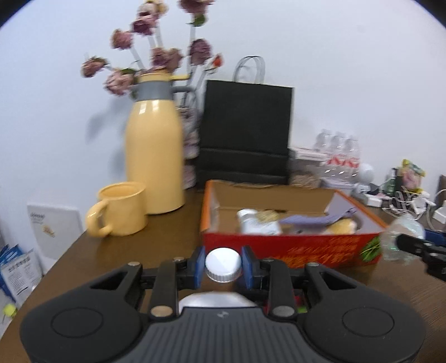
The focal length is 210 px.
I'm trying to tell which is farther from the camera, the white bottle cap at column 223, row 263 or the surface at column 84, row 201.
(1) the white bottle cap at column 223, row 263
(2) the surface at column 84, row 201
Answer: (2)
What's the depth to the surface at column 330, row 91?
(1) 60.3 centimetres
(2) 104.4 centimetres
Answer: (1)
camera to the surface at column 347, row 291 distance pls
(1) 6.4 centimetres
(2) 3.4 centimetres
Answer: (1)
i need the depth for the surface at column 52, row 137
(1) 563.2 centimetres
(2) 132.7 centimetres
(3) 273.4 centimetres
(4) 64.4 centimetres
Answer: (4)
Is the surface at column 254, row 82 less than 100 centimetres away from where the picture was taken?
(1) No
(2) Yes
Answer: (2)
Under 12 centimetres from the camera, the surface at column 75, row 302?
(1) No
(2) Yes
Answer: (2)
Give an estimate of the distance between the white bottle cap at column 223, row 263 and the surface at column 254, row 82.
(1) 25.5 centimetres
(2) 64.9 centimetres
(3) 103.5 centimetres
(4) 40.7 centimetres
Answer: (2)
